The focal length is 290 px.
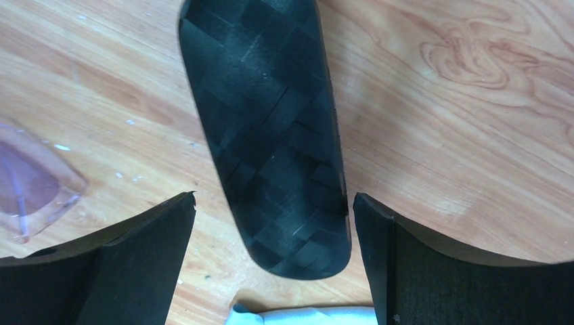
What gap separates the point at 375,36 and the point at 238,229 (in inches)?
4.63

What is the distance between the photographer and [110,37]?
14.8 cm

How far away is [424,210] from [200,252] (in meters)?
0.154

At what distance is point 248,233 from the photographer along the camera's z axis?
15.2 cm

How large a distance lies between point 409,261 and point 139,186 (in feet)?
0.554

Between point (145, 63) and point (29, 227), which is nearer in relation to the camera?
point (145, 63)

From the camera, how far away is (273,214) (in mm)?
141

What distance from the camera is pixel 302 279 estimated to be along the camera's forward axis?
0.532 feet

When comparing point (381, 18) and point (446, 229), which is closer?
point (381, 18)

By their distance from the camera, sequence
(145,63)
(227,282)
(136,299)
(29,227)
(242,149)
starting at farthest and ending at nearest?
(227,282)
(29,227)
(145,63)
(242,149)
(136,299)

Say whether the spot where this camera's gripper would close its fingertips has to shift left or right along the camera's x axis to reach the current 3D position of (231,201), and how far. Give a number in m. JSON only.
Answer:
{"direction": "left", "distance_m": 0.021}

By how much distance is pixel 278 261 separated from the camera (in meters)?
0.155

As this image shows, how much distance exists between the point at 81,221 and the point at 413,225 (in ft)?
0.731

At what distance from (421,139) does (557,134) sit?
0.065 metres

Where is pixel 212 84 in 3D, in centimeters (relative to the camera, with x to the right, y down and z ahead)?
(-2.9, -3.1, 11.9)

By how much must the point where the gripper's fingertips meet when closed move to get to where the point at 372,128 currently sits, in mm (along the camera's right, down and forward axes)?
(53, -37, 5)

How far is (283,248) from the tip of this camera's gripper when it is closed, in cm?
2.6

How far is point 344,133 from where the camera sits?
157 mm

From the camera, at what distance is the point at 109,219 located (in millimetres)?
206

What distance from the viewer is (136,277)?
0.299 feet

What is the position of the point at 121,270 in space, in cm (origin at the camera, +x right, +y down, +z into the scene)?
(-4.7, 3.2, 8.3)

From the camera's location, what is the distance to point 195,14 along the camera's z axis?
10.8cm

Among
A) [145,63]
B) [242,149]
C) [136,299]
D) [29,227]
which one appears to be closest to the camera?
[136,299]

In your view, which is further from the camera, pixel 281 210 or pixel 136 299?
pixel 281 210

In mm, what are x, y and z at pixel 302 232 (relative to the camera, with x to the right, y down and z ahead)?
(9, 35, 144)

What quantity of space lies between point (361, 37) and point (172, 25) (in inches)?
3.61

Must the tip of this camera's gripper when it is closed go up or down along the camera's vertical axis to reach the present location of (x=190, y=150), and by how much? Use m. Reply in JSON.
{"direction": "up", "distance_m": 0.026}
